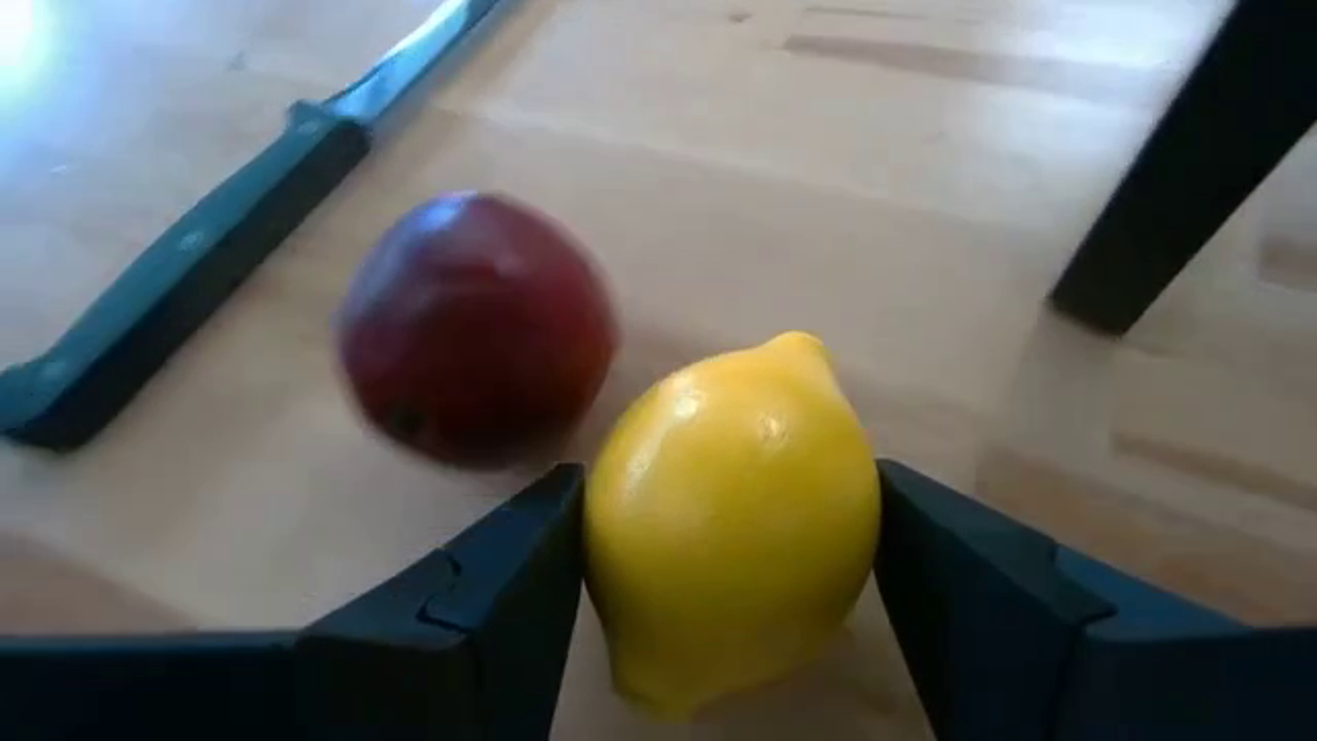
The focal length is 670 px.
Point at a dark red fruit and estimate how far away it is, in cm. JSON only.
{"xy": [478, 330], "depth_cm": 10.0}
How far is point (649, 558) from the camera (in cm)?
8.3
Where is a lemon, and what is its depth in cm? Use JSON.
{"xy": [733, 476], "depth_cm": 8.3}
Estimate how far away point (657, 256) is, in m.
0.154
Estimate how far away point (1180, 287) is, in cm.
13.5
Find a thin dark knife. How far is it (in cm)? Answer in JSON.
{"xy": [66, 392], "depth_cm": 14.1}
